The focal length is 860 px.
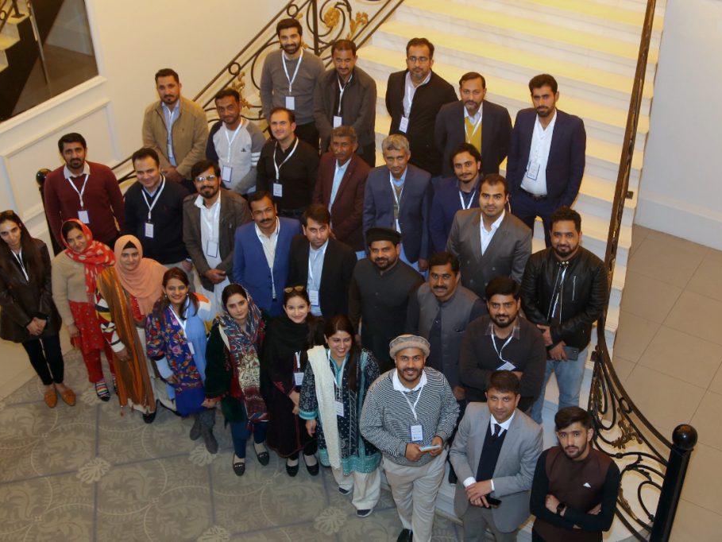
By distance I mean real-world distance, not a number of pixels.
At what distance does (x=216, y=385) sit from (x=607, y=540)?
2638mm

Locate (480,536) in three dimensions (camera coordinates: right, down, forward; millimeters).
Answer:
(720, 1595, 5153)

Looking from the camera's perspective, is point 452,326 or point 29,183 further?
point 29,183

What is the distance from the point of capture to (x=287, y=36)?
696 cm

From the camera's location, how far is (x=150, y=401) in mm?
6320

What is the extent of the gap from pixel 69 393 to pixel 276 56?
10.5 feet

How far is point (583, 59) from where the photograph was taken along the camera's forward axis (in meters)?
7.59

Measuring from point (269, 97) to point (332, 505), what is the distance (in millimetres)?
3516

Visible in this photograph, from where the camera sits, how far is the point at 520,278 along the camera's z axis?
5.40 meters

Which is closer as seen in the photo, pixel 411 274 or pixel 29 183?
pixel 411 274

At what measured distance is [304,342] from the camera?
5252 millimetres

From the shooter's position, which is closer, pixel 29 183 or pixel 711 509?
pixel 711 509

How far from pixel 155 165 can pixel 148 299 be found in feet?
3.31

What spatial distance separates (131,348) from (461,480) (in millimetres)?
2622

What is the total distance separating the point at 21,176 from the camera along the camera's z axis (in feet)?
25.7

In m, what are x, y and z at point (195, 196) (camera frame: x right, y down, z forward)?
(-1.20, -0.54, 6.17)

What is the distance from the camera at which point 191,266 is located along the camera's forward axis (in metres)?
6.68

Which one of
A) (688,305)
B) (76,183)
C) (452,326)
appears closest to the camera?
(452,326)

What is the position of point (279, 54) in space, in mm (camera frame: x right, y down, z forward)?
(-685, -1811, 7147)

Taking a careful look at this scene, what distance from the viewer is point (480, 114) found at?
20.0 feet

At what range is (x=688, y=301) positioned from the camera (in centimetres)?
769

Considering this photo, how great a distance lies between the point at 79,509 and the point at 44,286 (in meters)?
1.57

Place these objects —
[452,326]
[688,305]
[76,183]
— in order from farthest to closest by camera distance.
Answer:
[688,305] > [76,183] > [452,326]
